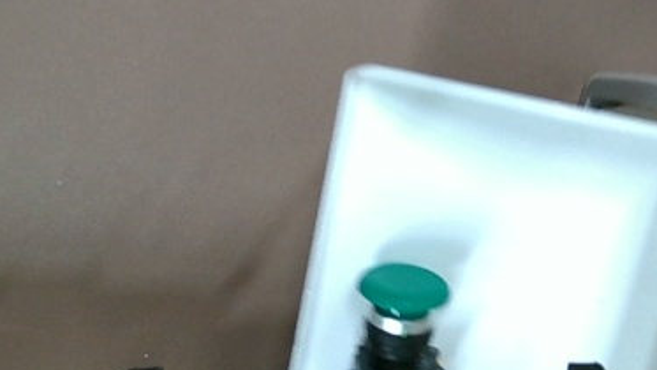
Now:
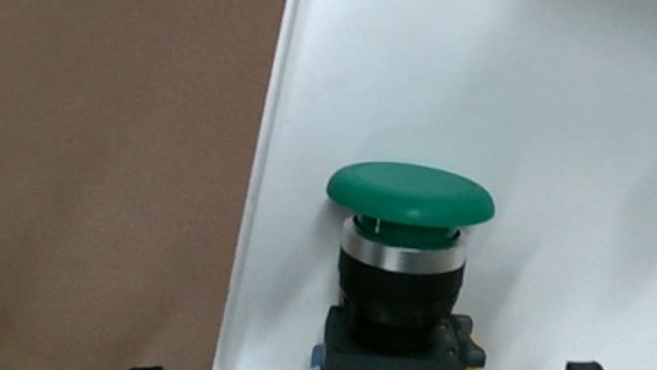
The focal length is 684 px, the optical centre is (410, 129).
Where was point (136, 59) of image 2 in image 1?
[167, 125]
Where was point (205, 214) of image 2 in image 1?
[211, 229]
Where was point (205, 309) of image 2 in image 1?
[209, 293]
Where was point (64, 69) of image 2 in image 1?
[118, 131]
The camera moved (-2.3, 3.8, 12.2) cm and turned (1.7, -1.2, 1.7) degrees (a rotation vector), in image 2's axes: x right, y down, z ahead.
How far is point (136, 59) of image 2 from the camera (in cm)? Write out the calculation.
In image 1: (167, 125)
Lens distortion: small
Corrected for the turn = (167, 125) rotated by (-1.7, 1.2, -1.7) degrees = (183, 152)
Shift in y = 152 - 59 = 93 px
Pixels from centre = 152 - 129 = 23 px
Depth = (focal length · move down - pixels from centre · move ahead) / shift = (684 · 3.8 - 23 · 12.2) / 93 = (2599.2 - 280.6) / 93 = 2318.6 / 93 = 24.9 cm
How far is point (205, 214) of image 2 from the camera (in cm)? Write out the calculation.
In image 1: (211, 229)
Lens distortion: small
Corrected for the turn = (211, 229) rotated by (-1.7, 1.2, -1.7) degrees = (229, 255)
Shift in y = 255 - 214 = 41 px
Pixels from centre = 255 - 129 = 126 px
Depth = (focal length · move down - pixels from centre · move ahead) / shift = (684 · 3.8 - 126 · 12.2) / 41 = (2599.2 - 1537.2) / 41 = 1062 / 41 = 25.9 cm
